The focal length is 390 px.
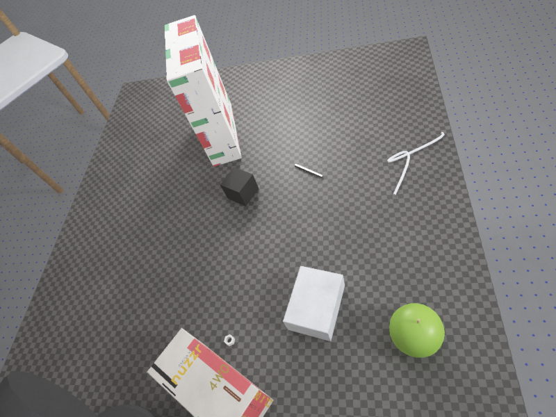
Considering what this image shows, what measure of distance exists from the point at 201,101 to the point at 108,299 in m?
0.36

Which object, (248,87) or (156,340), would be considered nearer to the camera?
(156,340)

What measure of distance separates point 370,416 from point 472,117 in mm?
1346

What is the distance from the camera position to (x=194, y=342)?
1.574ft

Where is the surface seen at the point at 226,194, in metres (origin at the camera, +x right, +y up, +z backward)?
(-0.092, 0.024, -0.687)

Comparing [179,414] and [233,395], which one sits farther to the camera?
[179,414]

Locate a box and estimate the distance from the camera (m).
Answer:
(206, 381), 0.451 m

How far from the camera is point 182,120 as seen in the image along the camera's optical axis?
0.85 metres

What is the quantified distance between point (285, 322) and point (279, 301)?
59 millimetres

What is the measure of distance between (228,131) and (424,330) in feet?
1.47

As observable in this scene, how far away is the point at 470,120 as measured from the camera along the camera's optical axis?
148.2cm

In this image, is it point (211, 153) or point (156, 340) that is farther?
point (211, 153)

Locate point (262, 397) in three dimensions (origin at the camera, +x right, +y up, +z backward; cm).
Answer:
(-1.8, -22.1, -45.4)

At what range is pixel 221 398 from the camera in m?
0.44

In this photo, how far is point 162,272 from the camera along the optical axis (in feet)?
2.10

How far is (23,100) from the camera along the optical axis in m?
2.27

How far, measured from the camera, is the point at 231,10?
92.00 inches

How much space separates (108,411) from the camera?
1.633 feet
